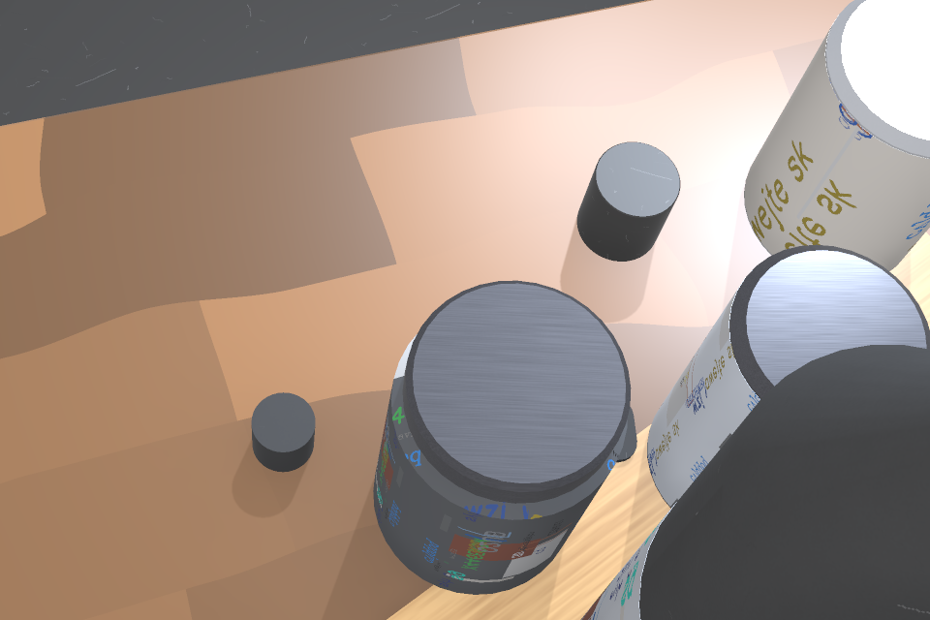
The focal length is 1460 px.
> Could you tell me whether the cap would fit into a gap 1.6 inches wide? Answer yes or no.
Yes
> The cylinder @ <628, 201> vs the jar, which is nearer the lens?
The jar
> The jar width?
2.9 inches
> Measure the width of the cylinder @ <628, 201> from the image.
1.3 inches
